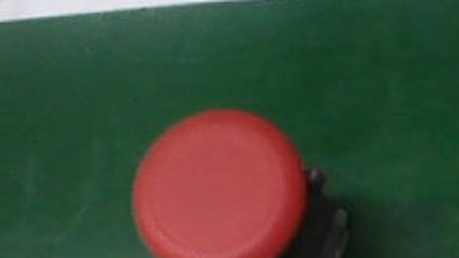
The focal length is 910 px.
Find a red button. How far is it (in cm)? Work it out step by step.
Pixel: (223, 177)
Edges: (134, 195), (305, 195)
Size in the image = 305 - 134 = 171 px
Actual size ≈ 3.8 cm
Distance from the camera = focal length · actual size / size in the image = 910 · 3.8 / 171 = 20.2 cm
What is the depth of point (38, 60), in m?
0.297
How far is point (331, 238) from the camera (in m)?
0.242
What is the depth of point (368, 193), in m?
0.270
